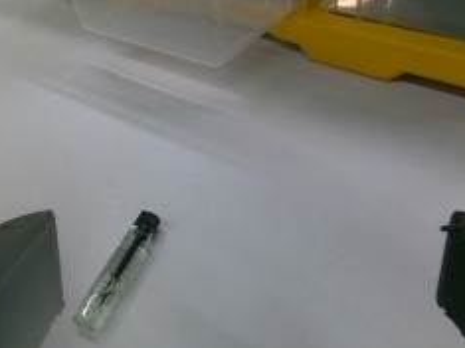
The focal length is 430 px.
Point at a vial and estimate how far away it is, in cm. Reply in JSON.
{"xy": [121, 269], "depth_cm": 16.3}
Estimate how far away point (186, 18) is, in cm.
20.7
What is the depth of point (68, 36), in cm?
32.5
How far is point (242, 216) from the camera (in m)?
0.180
